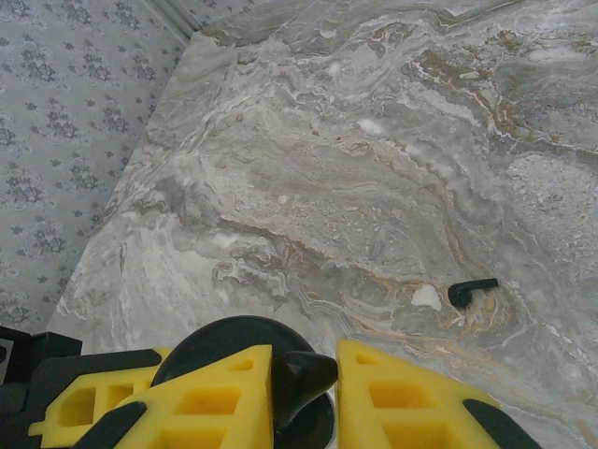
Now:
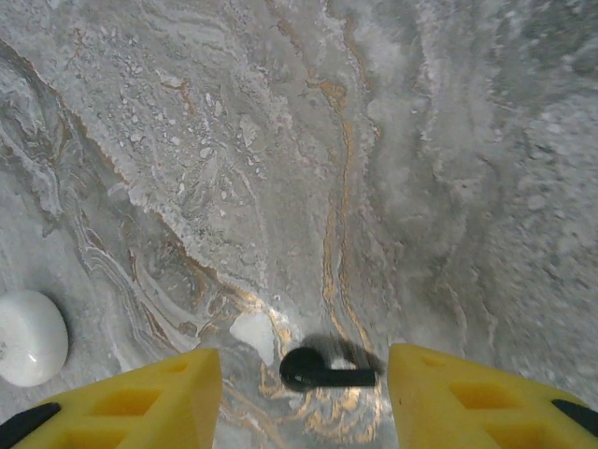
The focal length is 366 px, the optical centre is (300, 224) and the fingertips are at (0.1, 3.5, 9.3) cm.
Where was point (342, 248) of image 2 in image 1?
[456, 238]
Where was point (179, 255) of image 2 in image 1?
[371, 279]
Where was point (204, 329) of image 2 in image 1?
[395, 311]
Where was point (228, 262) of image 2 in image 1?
[401, 269]
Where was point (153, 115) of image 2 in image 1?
[345, 224]
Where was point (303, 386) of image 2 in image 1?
[462, 310]
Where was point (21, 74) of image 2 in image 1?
[261, 235]
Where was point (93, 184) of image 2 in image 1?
[311, 268]
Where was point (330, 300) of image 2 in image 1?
[460, 262]
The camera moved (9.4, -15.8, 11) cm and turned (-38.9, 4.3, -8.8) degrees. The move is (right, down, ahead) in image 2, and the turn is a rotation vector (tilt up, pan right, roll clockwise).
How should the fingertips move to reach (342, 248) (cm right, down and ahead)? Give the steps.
In image 1: (456, 238)
Lens distortion: small
With the camera's turn undone = (456, 238) rotated by (38.9, -4.3, 8.8) degrees = (470, -13)
Disparity in y = -13 - 248 = -261 px
Pixels from centre = -13 - 224 = -237 px
Depth = (focal length · move down - pixels from centre · move ahead) / disparity = (366 · (-15.8) - (-237) · 11) / (-261) = (-5782.8 - (-2607)) / (-261) = -3175.8 / (-261) = 12.2 cm
Right of the camera = (x - centre x) · depth / focal length = (342 - 300) · 12.2 / 366 = 1.4 cm
Down from the camera = (y - centre y) · depth / focal length = (248 - 224) · 12.2 / 366 = 0.8 cm
From the fingertips = (right, down, depth) - fingertips = (1.4, 0.8, 12.2) - (0.1, 3.5, 9.3) = (1.3, -2.7, 2.9) cm
If I closed now, would that point be between the fingertips? no
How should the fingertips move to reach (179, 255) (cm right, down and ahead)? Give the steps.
In image 1: (371, 279)
Lens distortion: small
With the camera's turn undone = (371, 279) rotated by (38.9, -4.3, 8.8) degrees = (360, 22)
Disparity in y = 22 - 255 = -233 px
Pixels from centre = 22 - 224 = -202 px
Depth = (focal length · move down - pixels from centre · move ahead) / disparity = (366 · (-15.8) - (-202) · 11) / (-233) = (-5782.8 - (-2222)) / (-233) = -3560.8 / (-233) = 15.3 cm
Right of the camera = (x - centre x) · depth / focal length = (179 - 300) · 15.3 / 366 = -5.1 cm
Down from the camera = (y - centre y) · depth / focal length = (255 - 224) · 15.3 / 366 = 1.3 cm
From the fingertips = (right, down, depth) - fingertips = (-5.1, 1.3, 15.3) - (0.1, 3.5, 9.3) = (-5.2, -2.2, 6.0) cm
If I closed now, would that point be between the fingertips? no
